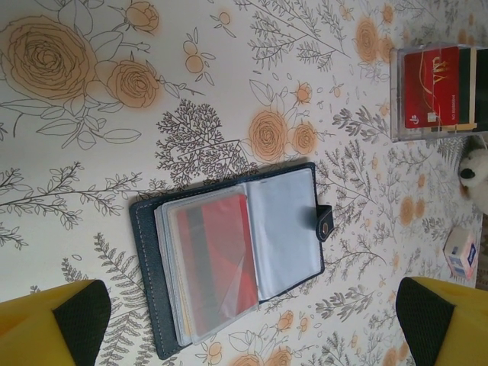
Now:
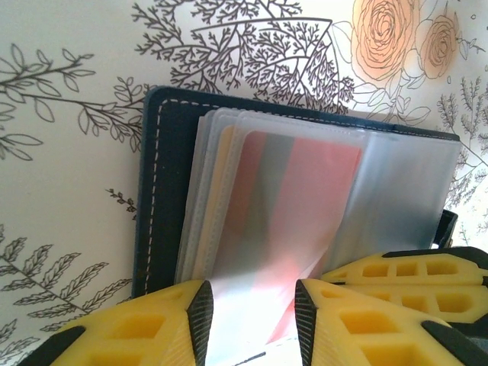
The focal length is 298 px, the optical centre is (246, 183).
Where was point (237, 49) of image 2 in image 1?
[197, 160]
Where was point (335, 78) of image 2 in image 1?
[246, 163]
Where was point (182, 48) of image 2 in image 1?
[174, 164]
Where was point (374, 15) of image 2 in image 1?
[261, 133]
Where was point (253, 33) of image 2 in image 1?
[203, 152]
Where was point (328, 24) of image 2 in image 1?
[237, 141]
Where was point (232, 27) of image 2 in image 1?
[193, 152]
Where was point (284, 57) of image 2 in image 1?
[218, 159]
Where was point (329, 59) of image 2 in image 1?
[241, 156]
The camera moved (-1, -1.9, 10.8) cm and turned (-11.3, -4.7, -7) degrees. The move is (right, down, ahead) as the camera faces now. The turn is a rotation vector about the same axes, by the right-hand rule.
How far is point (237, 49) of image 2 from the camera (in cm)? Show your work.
In image 1: (197, 160)
Lens distortion: small
With the camera's turn undone = (197, 160) rotated by (11.3, 4.7, 7) degrees = (227, 95)
Shift in y = 95 - 49 = 46 px
Pixels from centre = 95 - 183 = -88 px
Depth = (focal length × move down - pixels from centre × move ahead) / shift = (298 × (-1.9) - (-88) × 10.8) / 46 = (-566.2 - (-950.4)) / 46 = 384.2 / 46 = 8.4 cm
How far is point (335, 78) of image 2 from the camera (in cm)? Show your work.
In image 1: (246, 163)
Lens distortion: small
With the camera's turn undone = (246, 163) rotated by (11.3, 4.7, 7) degrees = (277, 104)
Shift in x = 277 - 335 = -58 px
Pixels from centre = 277 - 246 = 31 px
Depth = (focal length × move right - pixels from centre × move ahead) / shift = (298 × (-1) - 31 × 10.8) / (-58) = (-298 - 334.8) / (-58) = -632.8 / (-58) = 10.9 cm
